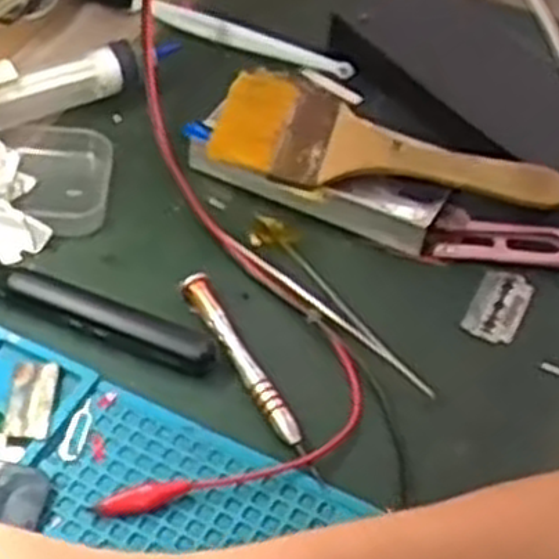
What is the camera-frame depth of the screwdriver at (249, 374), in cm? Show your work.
Edges: (189, 276), (299, 454)
Actual size parallel to the image plane: about 8.9 cm
Size in pixels = sqrt((299 - 189)^2 + (454 - 276)^2) = 209 px
Focal length: about 1060 px
Depth = focal length * actual size / size in pixels = 1060 * 8.9 / 209 = 45.1 cm
